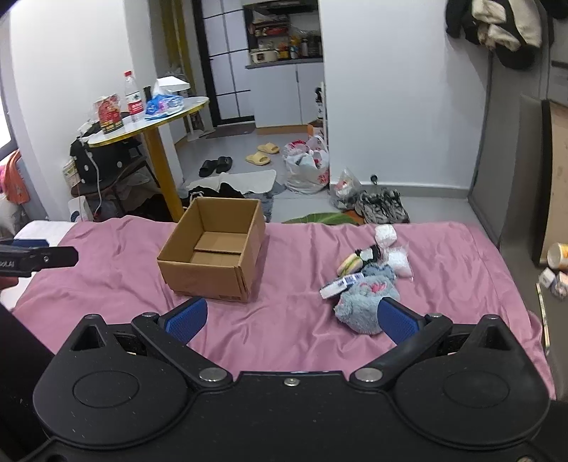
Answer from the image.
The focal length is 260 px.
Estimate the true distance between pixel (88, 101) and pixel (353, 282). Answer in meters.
approx. 1.802 m
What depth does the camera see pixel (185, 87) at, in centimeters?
approx. 81.8 cm
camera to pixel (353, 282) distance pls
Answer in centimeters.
approx. 41.5 cm
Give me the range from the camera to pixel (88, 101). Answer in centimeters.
approx. 113.9 cm
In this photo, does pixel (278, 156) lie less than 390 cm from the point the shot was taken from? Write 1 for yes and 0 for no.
1
